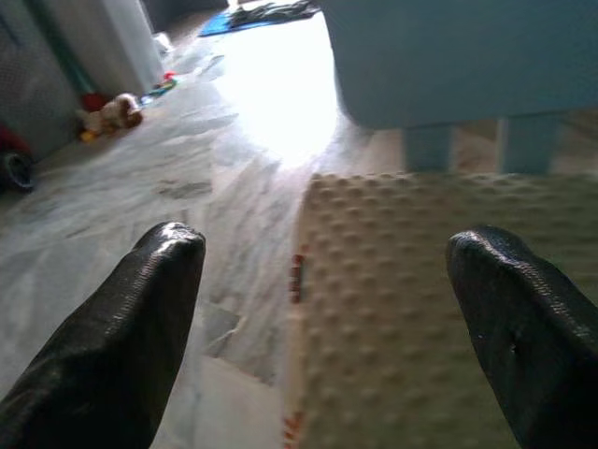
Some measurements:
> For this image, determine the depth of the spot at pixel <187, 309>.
roughly 9.0 centimeters
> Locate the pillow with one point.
<411, 298>
